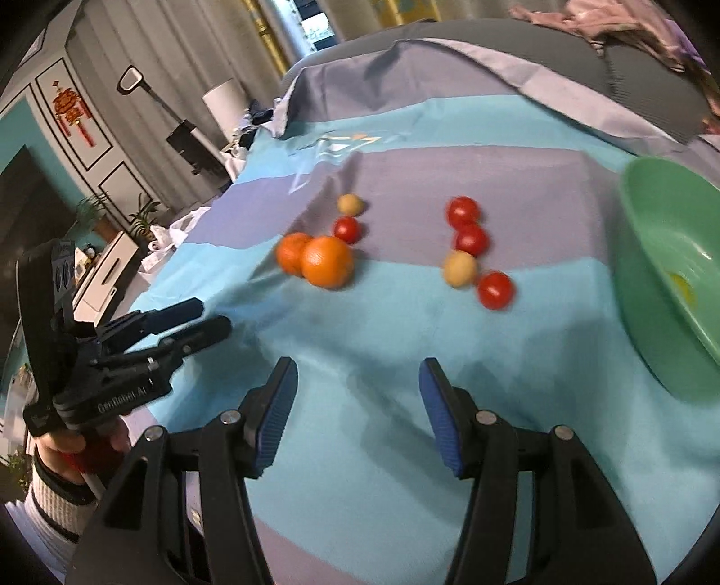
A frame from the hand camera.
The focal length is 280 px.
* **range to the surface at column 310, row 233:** 11 inches.
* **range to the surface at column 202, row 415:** 8 inches.
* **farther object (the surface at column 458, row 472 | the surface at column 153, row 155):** The surface at column 153, row 155.
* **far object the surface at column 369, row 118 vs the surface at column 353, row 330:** The surface at column 369, row 118.
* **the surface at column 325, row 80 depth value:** 19 inches.
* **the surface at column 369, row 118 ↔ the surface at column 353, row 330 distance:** 19 inches.
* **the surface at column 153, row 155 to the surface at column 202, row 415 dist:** 85 inches.
